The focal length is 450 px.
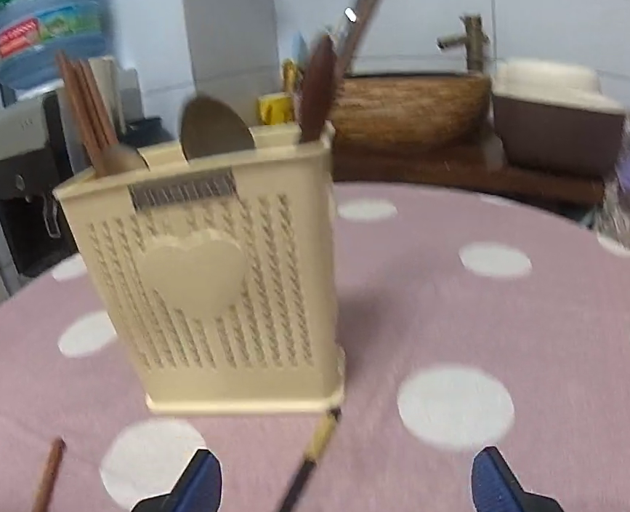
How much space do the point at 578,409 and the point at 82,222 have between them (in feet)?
0.994

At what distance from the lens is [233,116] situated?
0.231m

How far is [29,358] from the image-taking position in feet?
1.155

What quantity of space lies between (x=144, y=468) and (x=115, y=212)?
5.76 inches

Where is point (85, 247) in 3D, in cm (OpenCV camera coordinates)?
(-12.3, -0.9, 21.8)

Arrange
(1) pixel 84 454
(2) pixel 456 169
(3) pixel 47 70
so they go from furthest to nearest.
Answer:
(3) pixel 47 70 > (2) pixel 456 169 > (1) pixel 84 454

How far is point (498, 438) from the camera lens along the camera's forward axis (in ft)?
0.718

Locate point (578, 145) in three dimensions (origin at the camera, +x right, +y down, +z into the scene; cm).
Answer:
(40.4, -19.1, 60.2)

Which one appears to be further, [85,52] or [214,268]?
[85,52]

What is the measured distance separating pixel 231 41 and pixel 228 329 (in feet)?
3.193

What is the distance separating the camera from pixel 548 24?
90.8 cm

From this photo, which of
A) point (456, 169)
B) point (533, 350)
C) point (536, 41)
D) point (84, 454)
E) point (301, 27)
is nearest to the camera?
point (84, 454)

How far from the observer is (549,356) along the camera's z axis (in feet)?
0.904

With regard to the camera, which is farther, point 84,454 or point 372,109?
point 372,109

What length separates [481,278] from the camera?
0.381m

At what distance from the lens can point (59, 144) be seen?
0.764m

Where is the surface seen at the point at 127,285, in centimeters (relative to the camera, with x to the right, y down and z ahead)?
(-10.2, 1.3, 22.9)

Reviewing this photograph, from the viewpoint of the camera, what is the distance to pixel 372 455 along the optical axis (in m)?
0.222

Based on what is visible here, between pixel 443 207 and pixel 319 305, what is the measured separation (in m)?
0.363

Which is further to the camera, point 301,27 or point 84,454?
point 301,27

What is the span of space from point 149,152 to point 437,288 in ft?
0.829

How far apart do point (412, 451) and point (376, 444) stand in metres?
0.021

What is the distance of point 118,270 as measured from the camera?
22.2 centimetres
